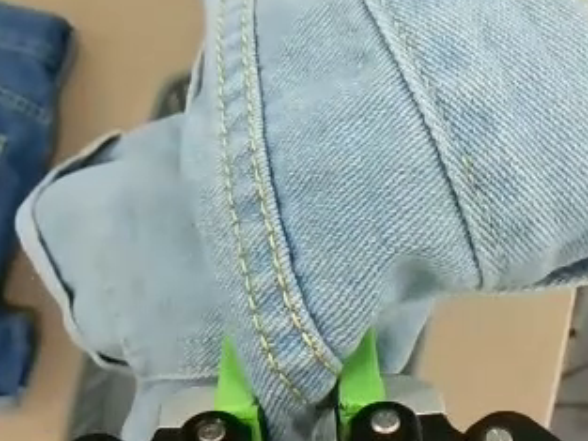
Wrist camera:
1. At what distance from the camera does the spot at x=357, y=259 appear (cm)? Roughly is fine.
11
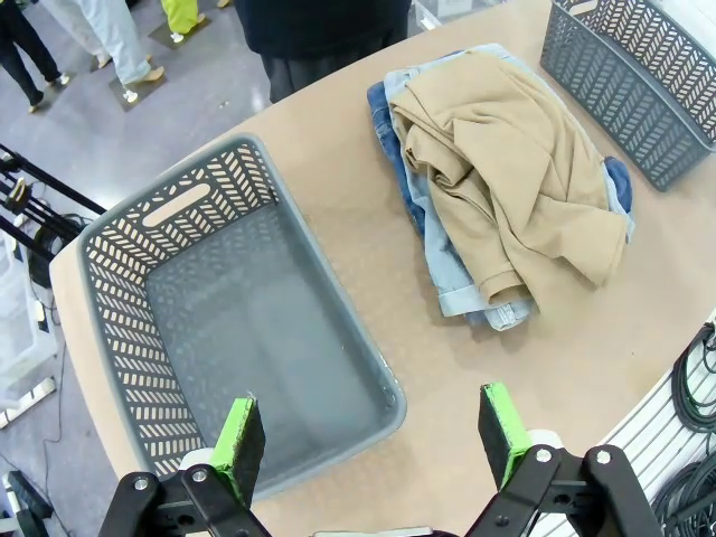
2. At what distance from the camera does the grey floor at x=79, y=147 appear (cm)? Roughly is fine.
174
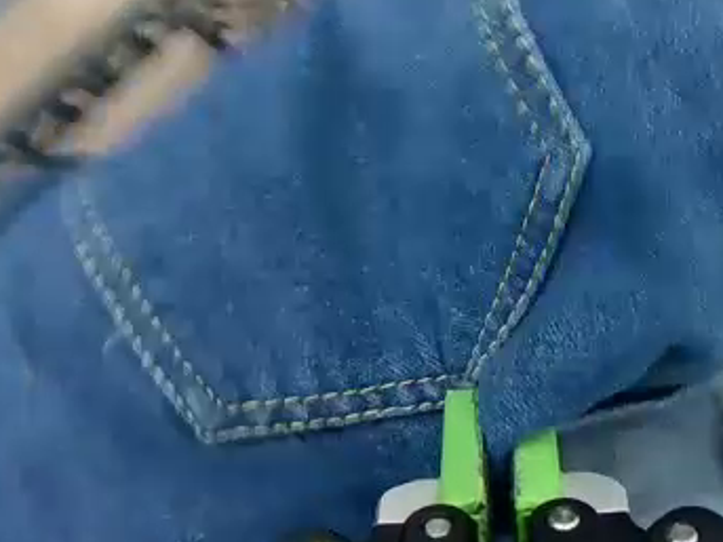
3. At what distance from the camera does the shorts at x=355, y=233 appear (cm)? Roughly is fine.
14
